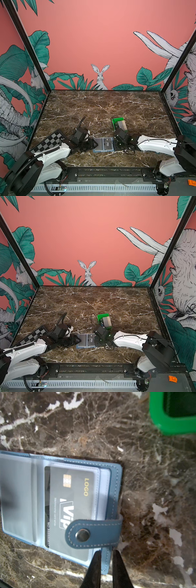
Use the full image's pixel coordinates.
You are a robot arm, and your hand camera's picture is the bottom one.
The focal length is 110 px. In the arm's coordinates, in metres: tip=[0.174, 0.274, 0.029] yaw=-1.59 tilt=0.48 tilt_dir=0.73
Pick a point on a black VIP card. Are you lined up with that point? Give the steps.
Black VIP card: pixel (69, 497)
Going straight down, the gripper lands at: (108, 548)
Gap right in the image ≈ -0.039 m
Gap up in the image ≈ 0.045 m
Image right, in the arm's axes = (cos(yaw), sin(yaw)) = (cos(-1.59), sin(-1.59)) = (-0.019, -1.000)
Image up, in the arm's axes = (-sin(yaw), cos(yaw)) = (1.000, -0.019)
Move = gap right × image right + gap up × image up = -0.039 × (-0.019, -1.000) + 0.045 × (1.000, -0.019) = (0.046, 0.038) m
New position = tip + move = (0.174, 0.274) + (0.046, 0.038) = (0.220, 0.312) m
Length of the move = √(0.046² + 0.038²) = 0.060 m
Lined up (within 0.02 m)? 0.060 ≥ 0.02, so no
